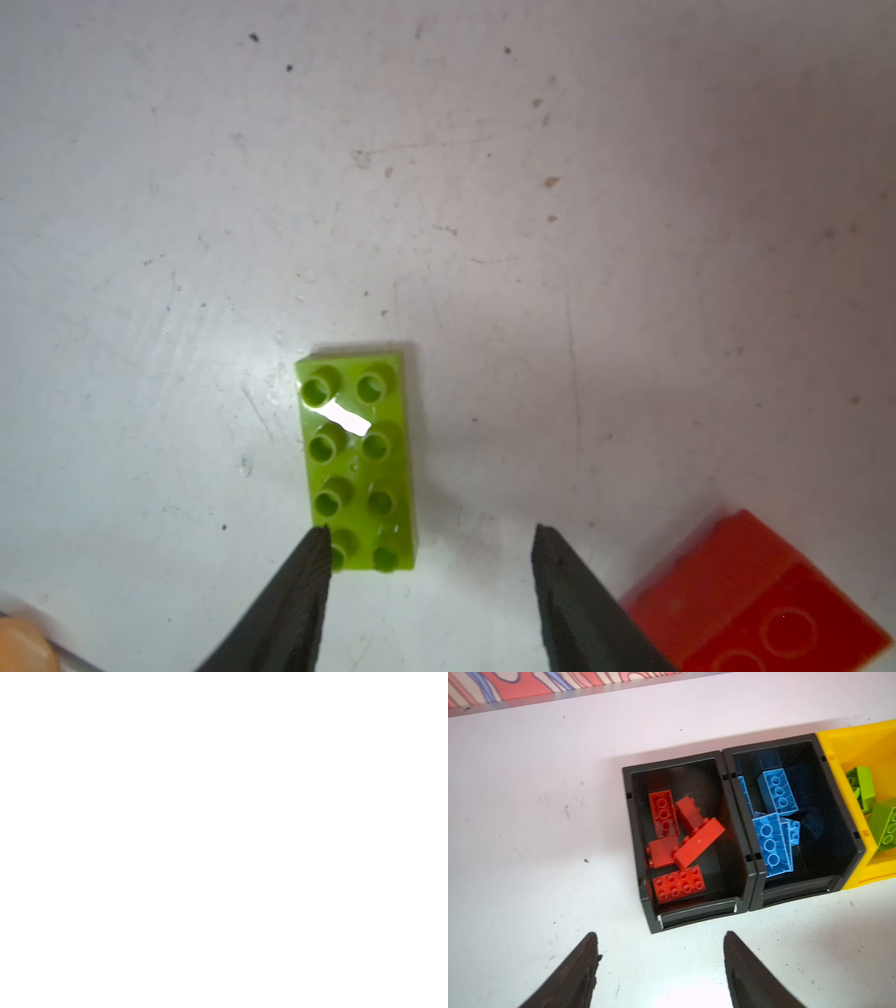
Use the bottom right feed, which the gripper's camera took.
Along the viewing direction, how far away is the surface at (x=767, y=863) in centimeters? Write numbers in words.
=> Twenty-two centimetres.
In this image, which is closer: the surface at (x=667, y=707) or the surface at (x=646, y=850)?
=> The surface at (x=646, y=850).
Looking at this photo, what's the depth of the surface at (x=596, y=831) in centimeters? Write numbers in words.
=> Twenty-eight centimetres.
